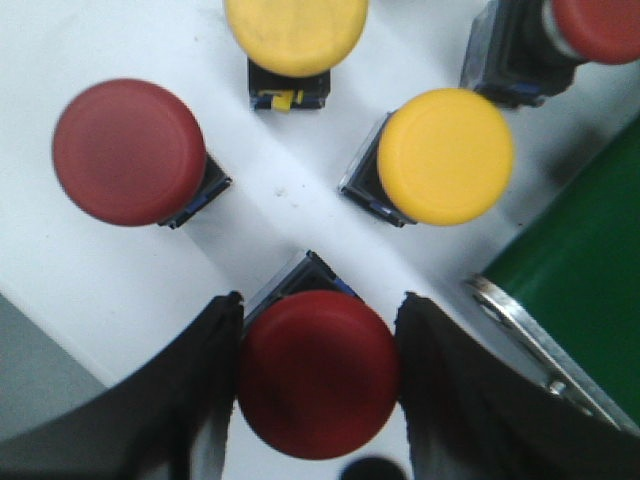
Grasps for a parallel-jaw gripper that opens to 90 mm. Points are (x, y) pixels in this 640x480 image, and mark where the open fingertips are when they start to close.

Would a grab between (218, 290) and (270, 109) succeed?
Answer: No

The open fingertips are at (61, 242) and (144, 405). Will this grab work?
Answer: No

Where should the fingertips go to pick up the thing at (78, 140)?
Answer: [[126, 253], [183, 67]]

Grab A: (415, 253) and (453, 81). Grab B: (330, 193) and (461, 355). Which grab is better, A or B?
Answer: A

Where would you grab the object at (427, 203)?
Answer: [[399, 75], [433, 252]]

